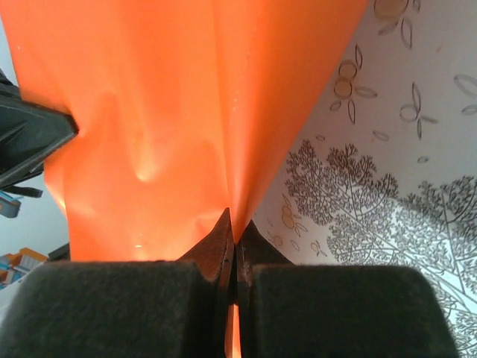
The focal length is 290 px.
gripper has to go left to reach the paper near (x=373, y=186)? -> No.
